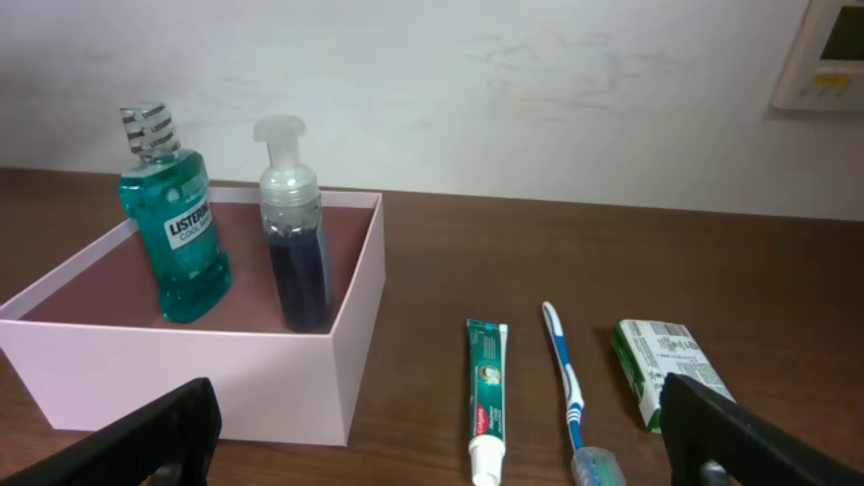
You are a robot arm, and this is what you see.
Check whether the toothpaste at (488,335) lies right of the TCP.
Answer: yep
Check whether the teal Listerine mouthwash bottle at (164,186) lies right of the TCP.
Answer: nope
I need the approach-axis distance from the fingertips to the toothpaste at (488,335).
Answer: 21.7 centimetres from the fingertips.
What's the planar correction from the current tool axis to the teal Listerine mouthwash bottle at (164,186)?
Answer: Move the gripper 19.5 centimetres left and 2.5 centimetres down.
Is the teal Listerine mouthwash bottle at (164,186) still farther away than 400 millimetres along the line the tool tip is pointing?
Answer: nope
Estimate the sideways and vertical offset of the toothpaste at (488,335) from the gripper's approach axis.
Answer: The in-plane displacement from the gripper axis to the toothpaste at (488,335) amounts to 4.6 centimetres right and 14.3 centimetres down.
